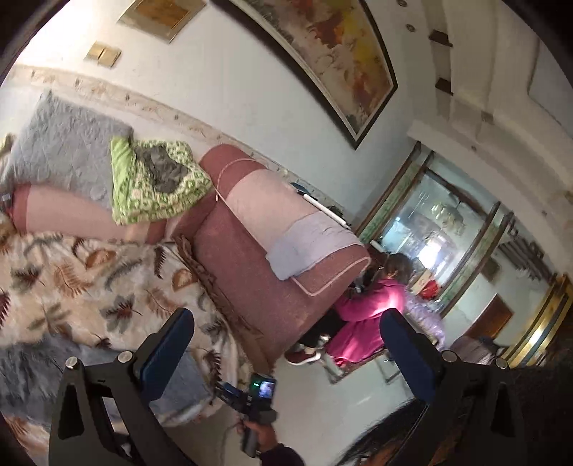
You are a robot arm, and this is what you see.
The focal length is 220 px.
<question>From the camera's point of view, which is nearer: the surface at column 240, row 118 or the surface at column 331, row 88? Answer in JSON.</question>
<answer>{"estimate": "surface at column 240, row 118"}</answer>
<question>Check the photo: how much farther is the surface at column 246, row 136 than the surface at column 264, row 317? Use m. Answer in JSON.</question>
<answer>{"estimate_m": 0.45}</answer>
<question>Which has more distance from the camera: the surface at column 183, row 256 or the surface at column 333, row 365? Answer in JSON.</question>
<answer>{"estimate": "surface at column 333, row 365"}</answer>
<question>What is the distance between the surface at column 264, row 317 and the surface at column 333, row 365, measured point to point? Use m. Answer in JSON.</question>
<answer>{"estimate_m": 1.04}</answer>
